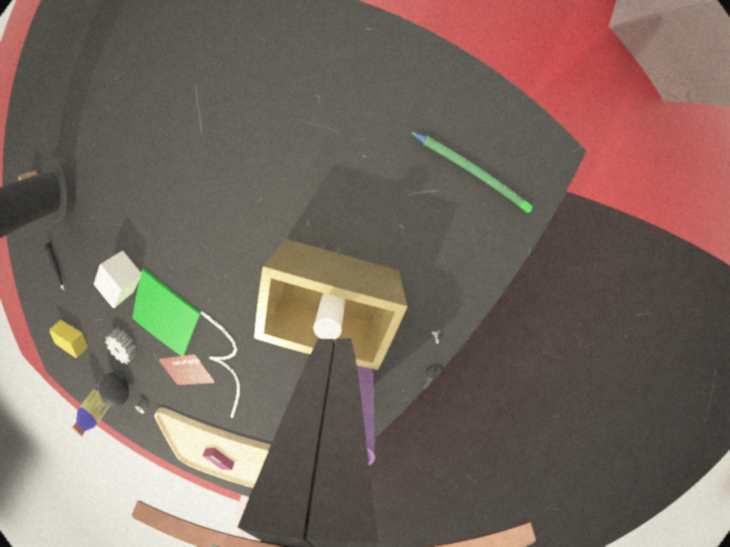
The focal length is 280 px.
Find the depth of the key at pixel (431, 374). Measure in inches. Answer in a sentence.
The camera sees the key at pixel (431, 374) at a depth of 12.4 in.
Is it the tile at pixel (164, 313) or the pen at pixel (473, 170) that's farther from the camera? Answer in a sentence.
Seen from the camera, of the tile at pixel (164, 313) and the pen at pixel (473, 170) the further one is the tile.
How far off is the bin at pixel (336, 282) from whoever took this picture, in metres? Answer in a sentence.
The camera sees the bin at pixel (336, 282) at a depth of 0.203 m.
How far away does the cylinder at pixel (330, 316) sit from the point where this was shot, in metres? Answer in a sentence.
Measured from the camera, the cylinder at pixel (330, 316) is 0.181 m away.
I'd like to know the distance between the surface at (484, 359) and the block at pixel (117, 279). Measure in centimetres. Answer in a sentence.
Taking depth into account, the surface at (484, 359) and the block at pixel (117, 279) are 58.4 cm apart.
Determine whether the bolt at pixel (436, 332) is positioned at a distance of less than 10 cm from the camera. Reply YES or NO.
NO.
